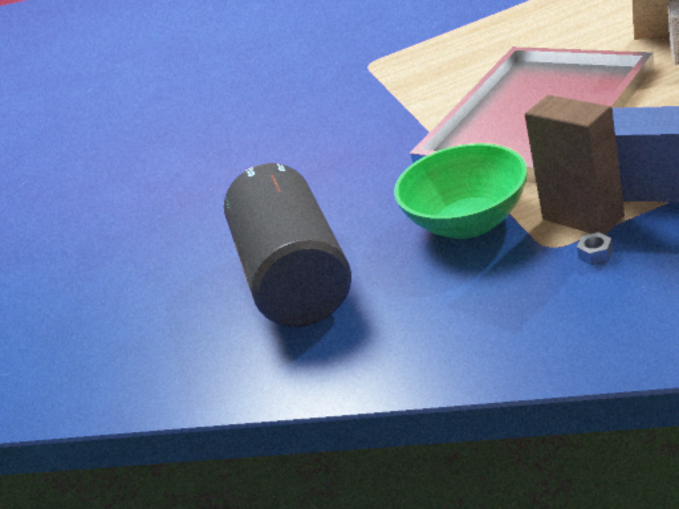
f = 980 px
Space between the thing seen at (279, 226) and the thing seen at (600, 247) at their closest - 14.6 centimetres
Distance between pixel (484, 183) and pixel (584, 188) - 9.8 centimetres
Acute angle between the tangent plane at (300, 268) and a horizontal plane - 90 deg
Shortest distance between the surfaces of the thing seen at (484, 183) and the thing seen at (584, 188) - 0.7 centimetres
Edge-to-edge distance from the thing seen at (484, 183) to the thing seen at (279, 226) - 4.9 centimetres
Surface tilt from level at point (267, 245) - 22 deg
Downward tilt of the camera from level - 34 deg
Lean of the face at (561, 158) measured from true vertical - 0 deg
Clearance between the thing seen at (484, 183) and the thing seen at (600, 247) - 5.0 centimetres
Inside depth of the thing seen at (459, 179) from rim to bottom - 3.2 centimetres
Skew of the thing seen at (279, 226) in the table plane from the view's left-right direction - 75 deg
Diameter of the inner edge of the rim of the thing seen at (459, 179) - 8.7 centimetres
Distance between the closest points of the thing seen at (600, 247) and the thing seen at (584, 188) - 0.7 centimetres
